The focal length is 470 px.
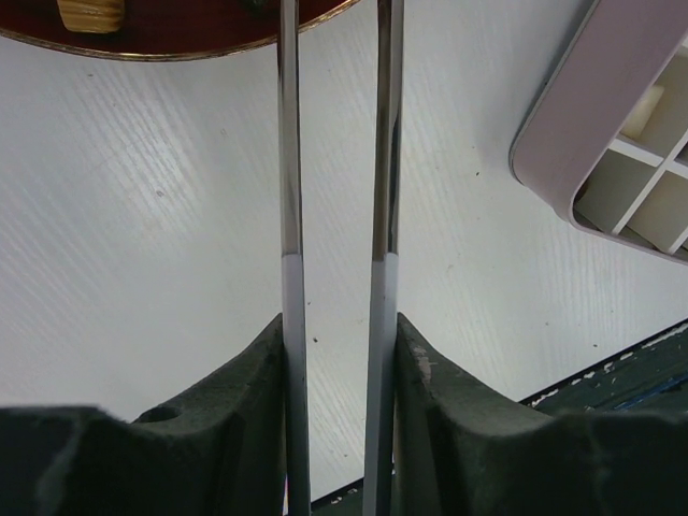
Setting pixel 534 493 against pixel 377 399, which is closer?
pixel 534 493

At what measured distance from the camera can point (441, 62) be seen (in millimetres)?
228

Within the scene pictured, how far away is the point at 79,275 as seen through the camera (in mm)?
235

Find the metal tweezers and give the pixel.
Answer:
(290,161)

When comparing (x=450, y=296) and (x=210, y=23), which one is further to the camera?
(x=450, y=296)

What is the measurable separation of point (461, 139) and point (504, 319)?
0.137 metres

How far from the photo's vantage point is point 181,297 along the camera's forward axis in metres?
0.254

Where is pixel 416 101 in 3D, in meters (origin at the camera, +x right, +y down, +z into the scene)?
(0.037, -0.079, 0.234)

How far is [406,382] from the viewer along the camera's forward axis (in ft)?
0.307

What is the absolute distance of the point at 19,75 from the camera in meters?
0.190

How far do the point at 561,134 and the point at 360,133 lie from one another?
0.098 metres

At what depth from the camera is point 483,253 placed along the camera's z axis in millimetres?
289

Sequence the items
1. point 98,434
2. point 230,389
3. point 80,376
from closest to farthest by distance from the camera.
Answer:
point 98,434
point 230,389
point 80,376

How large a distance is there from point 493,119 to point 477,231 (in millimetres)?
66

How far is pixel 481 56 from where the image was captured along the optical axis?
23.1cm

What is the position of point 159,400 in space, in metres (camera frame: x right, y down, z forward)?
(-0.112, 0.087, 0.282)

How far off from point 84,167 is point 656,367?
442 millimetres

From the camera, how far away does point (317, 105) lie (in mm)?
224

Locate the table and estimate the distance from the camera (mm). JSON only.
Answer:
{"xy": [100, 215], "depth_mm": 224}
